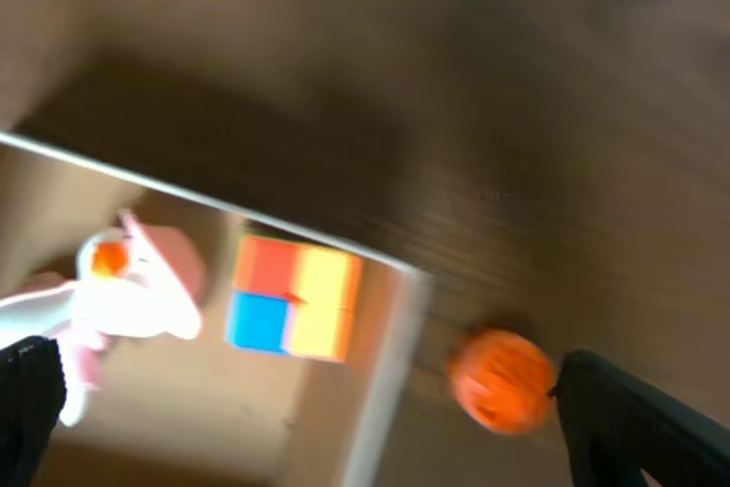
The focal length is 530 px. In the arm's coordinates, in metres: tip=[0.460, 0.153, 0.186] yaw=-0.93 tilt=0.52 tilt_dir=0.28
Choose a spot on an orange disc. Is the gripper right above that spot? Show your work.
Orange disc: at (502, 370)
Spot straight below the gripper: (244, 288)
Gap right in the image ≈ 0.143 m
Gap up in the image ≈ -0.051 m
Image right, in the arm's axes = (cos(yaw), sin(yaw)) = (cos(-0.93), sin(-0.93)) = (0.598, -0.802)
Image up, in the arm's axes = (-sin(yaw), cos(yaw)) = (0.802, 0.598)
Move = gap right × image right + gap up × image up = 0.143 × (0.598, -0.802) + (-0.051) × (0.802, 0.598) = (0.045, -0.145) m
New position = tip + move = (0.460, 0.153) + (0.045, -0.145) = (0.505, 0.008) m
Distance to move = √(0.045² + (-0.145)²) = 0.152 m
Lined up (within 0.02 m)? 0.152 ≥ 0.02, so no
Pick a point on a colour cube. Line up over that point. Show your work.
Colour cube: at (297, 278)
Spot straight below the gripper: (244, 288)
Gap right in the image ≈ 0.024 m
Gap up in the image ≈ 0.005 m
Image right, in the arm's axes = (cos(yaw), sin(yaw)) = (cos(-0.93), sin(-0.93)) = (0.598, -0.802)
Image up, in the arm's axes = (-sin(yaw), cos(yaw)) = (0.802, 0.598)
Move = gap right × image right + gap up × image up = 0.024 × (0.598, -0.802) + 0.005 × (0.802, 0.598) = (0.018, -0.016) m
New position = tip + move = (0.460, 0.153) + (0.018, -0.016) = (0.478, 0.137) m
Distance to move = √(0.018² + (-0.016)²) = 0.024 m
Lined up to begin with (within 0.02 m)? 0.024 ≥ 0.02, so no
